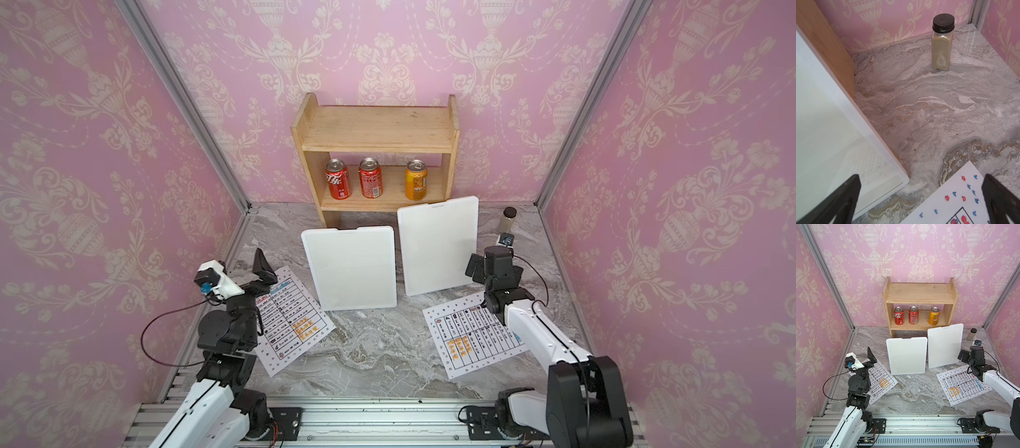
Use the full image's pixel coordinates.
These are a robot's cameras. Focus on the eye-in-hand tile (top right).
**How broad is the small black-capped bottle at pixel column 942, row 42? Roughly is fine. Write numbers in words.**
four centimetres

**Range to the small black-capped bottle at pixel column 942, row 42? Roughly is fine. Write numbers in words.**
twenty-six centimetres

